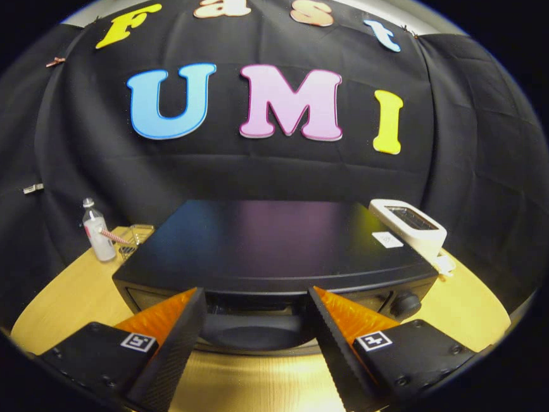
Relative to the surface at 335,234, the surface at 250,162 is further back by 43.4 centimetres.
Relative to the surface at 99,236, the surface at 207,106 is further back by 22.5 centimetres.
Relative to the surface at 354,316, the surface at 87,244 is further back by 49.0 centimetres.
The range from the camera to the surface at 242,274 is 16.6 centimetres.
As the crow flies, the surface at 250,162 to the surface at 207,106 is 26.7 centimetres.
